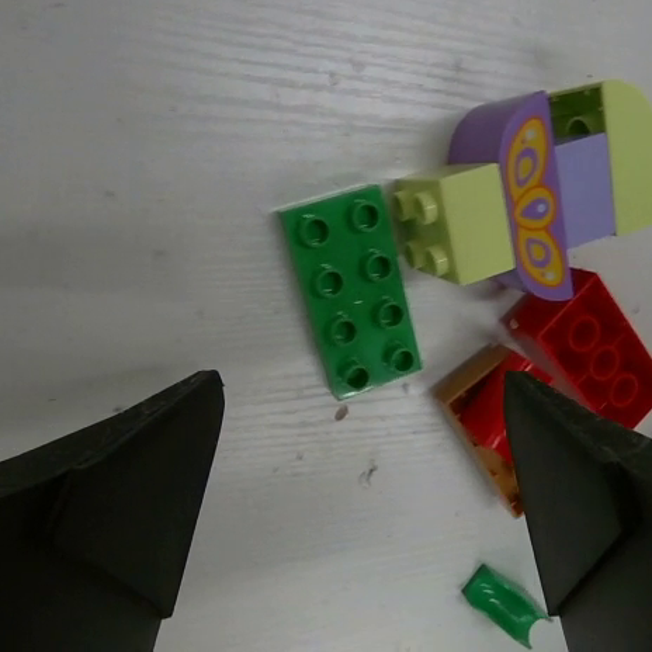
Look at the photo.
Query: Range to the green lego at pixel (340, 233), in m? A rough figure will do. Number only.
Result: 0.17
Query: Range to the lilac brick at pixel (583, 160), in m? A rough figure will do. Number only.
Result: 0.16
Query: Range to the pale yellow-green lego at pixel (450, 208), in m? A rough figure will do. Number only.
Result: 0.15
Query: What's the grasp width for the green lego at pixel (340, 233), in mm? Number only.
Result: 31
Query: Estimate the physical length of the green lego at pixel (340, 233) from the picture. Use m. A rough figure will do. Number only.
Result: 0.06
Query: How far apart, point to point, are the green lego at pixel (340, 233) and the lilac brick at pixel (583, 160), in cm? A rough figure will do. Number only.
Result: 8
